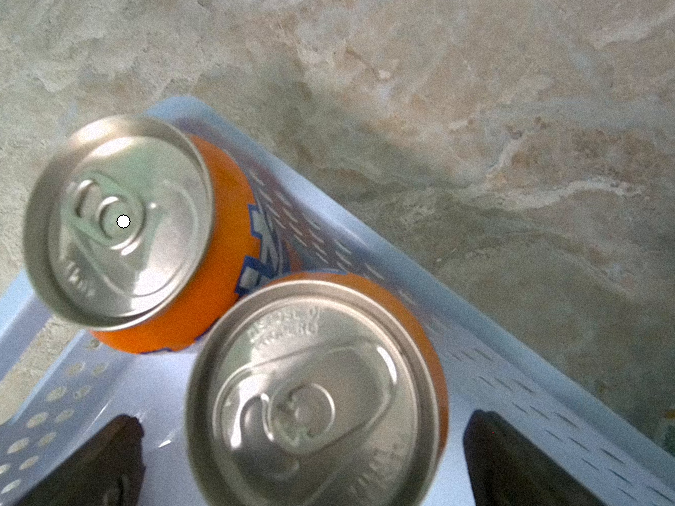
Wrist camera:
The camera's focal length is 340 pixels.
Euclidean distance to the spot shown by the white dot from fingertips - 8.5 cm
